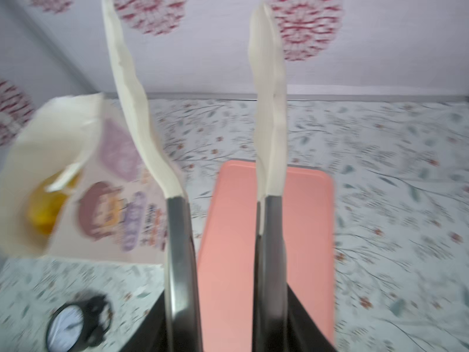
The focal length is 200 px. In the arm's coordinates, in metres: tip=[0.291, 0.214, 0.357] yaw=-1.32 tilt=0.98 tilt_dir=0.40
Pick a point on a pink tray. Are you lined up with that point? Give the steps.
Pink tray: pixel (225, 262)
Spot straight below the gripper: (226, 283)
Gap right in the image ≈ -0.077 m
Gap up in the image ≈ 0.039 m
Image right, in the arm's axes = (cos(yaw), sin(yaw)) = (cos(-1.32), sin(-1.32)) = (0.248, -0.969)
Image up, in the arm's axes = (-sin(yaw), cos(yaw)) = (0.969, 0.248)
Move = gap right · image right + gap up · image up = -0.077 · (0.248, -0.969) + 0.039 · (0.969, 0.248) = (0.019, 0.084) m
Target = tip + move = (0.291, 0.214) + (0.019, 0.084) = (0.310, 0.298) m
Distance to move = √(0.019² + 0.084²) = 0.086 m
Lined up (within 0.02 m)? 0.086 ≥ 0.02, so no
